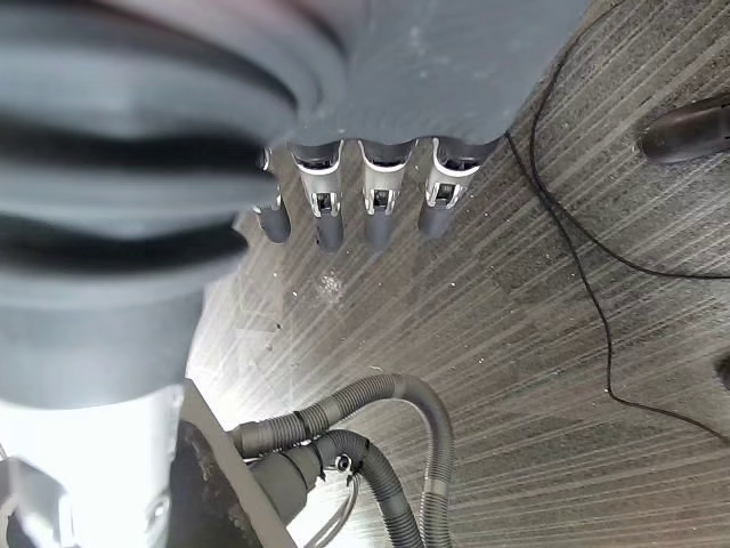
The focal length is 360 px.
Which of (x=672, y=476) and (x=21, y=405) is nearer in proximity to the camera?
(x=21, y=405)

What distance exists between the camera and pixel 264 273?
48.06 inches

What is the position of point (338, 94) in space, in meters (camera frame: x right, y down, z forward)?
(-0.002, -0.034, 0.062)

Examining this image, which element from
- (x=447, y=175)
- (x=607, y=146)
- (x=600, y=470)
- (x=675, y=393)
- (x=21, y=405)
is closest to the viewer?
(x=21, y=405)

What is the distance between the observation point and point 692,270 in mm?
509

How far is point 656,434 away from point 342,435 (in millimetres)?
553

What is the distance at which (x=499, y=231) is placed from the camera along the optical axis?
26.17 inches

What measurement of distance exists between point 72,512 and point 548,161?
0.678 meters

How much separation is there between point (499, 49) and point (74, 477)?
19.7 centimetres

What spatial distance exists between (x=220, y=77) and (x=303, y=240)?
999mm

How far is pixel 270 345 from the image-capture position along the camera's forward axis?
1.345 m

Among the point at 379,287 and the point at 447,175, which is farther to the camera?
the point at 379,287

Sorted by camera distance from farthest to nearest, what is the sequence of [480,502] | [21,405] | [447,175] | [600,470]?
[480,502] → [600,470] → [447,175] → [21,405]

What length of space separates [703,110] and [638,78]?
8.9 cm

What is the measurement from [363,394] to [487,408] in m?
0.433

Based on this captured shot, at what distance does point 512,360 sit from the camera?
73.9 cm

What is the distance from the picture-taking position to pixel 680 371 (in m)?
0.558

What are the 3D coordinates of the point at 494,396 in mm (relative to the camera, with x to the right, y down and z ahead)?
(324, 232, 796)

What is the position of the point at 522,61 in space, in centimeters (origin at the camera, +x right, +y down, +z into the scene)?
(3.1, -4.1, 6.5)

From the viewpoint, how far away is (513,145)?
599 millimetres

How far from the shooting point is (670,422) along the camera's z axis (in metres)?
0.597

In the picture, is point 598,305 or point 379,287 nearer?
point 598,305

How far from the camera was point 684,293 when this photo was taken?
1.717ft
